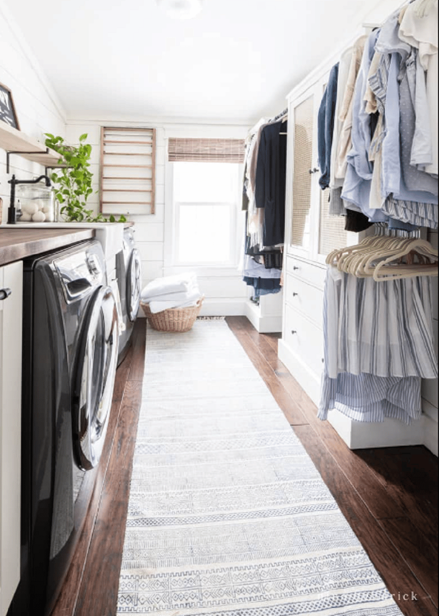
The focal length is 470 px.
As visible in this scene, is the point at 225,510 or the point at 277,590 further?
the point at 225,510

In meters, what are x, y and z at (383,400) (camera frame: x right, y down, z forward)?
(0.69, 0.39, 1.97)

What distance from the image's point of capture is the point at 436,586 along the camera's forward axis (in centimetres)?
32

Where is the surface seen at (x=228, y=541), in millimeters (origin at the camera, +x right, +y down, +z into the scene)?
(27, 728, 1460)

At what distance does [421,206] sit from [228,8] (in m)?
2.26

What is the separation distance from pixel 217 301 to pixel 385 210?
368cm

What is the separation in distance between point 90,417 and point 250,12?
8.52 feet

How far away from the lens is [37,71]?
353cm

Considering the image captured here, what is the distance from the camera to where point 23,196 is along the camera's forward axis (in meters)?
2.93

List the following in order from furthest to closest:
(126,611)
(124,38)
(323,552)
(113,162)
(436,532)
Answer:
(113,162)
(124,38)
(323,552)
(126,611)
(436,532)

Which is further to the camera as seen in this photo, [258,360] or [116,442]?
[258,360]

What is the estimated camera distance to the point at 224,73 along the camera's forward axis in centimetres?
373

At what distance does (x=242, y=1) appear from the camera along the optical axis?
2658 mm

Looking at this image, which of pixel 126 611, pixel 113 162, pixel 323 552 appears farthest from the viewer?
pixel 113 162

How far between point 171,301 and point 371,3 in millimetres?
2590

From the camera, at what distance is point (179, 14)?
2.70 metres

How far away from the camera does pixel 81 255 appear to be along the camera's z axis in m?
1.41

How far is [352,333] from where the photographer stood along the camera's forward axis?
1.74 m

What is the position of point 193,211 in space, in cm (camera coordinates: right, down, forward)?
(-28, -103, 499)

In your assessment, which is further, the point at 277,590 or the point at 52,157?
the point at 52,157

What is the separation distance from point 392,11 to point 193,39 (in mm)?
1355

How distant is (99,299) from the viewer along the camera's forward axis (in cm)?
140

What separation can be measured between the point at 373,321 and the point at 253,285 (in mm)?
2401
